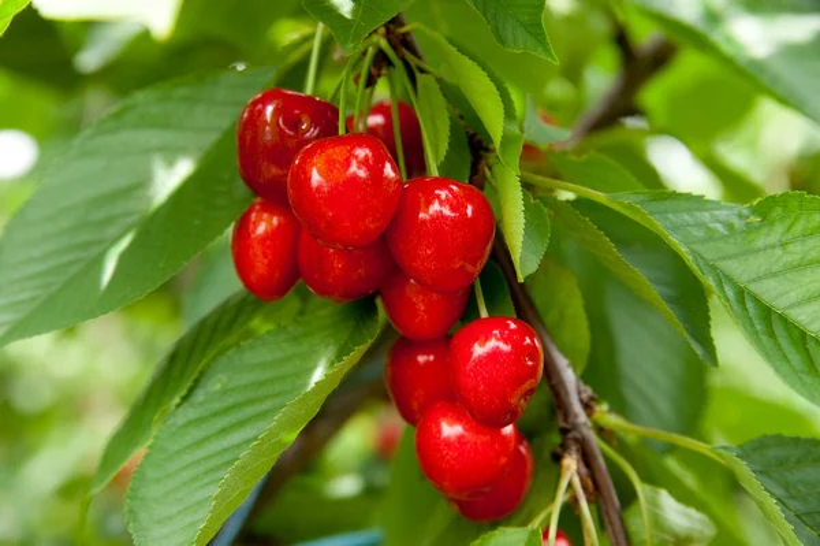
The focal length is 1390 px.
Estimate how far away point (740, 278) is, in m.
0.288
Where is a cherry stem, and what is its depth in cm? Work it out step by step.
Position in the image: (414, 101)
Endpoints: (383, 37), (438, 174)
Size in the image = sqrt((438 - 383)**2 + (174 - 37)**2) = 148 px
Physical size ~ 3.1 cm
Depth = focal length * physical size / size in the image = 1390 * 3.1 / 148 = 29.1 cm
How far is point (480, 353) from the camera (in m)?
0.288
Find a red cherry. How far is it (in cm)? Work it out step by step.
Position in the image: (345, 189)
Endpoints: (331, 137), (358, 245)
Size in the image = sqrt((358 - 331)**2 + (245 - 137)**2) = 111 px
Physical size ~ 2.3 cm
Depth = focal length * physical size / size in the image = 1390 * 2.3 / 111 = 28.8 cm
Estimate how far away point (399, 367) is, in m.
0.310
